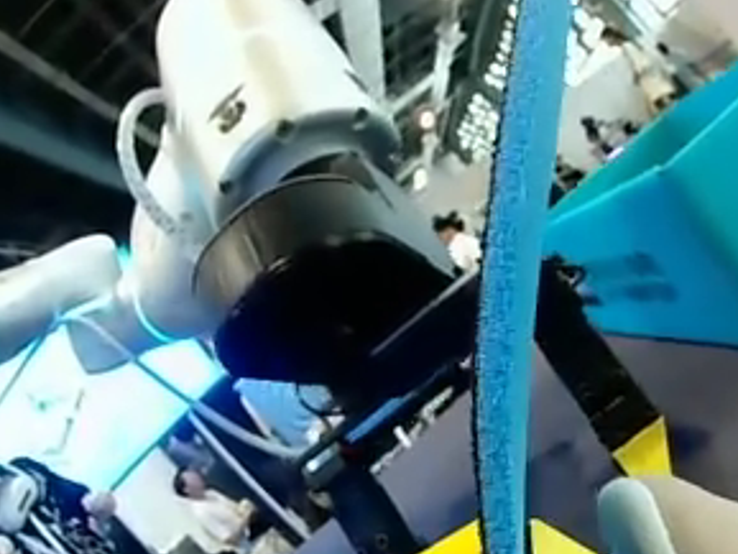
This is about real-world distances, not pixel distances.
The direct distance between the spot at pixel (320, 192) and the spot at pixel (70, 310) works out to 54.9 cm.
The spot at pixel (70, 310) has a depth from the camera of 57.7 cm.
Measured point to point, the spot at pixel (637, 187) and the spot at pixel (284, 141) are 21.2 cm apart.
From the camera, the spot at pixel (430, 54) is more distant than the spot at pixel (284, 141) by 758.0 cm.
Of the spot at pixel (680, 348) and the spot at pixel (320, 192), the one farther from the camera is the spot at pixel (680, 348).
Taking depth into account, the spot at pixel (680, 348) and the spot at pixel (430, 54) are 821.8 cm apart.
